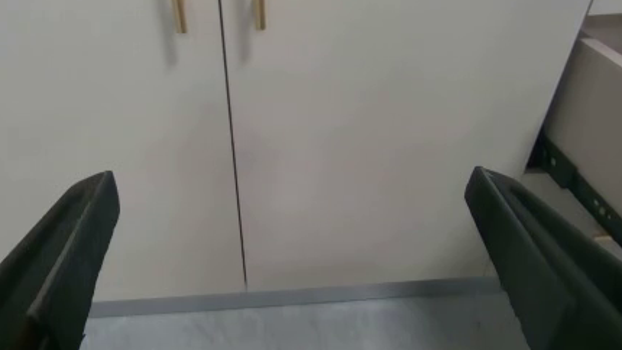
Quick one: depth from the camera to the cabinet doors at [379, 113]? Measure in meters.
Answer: 0.623 meters.
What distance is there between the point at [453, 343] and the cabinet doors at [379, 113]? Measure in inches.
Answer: The distance is about 18.7 inches.
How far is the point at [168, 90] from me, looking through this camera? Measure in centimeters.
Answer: It's about 56.0 centimeters away.
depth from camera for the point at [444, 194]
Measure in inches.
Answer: Roughly 28.4 inches.
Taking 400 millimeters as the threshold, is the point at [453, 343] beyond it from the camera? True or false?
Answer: true
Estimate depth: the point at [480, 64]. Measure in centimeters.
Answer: Approximately 60.3 centimeters.
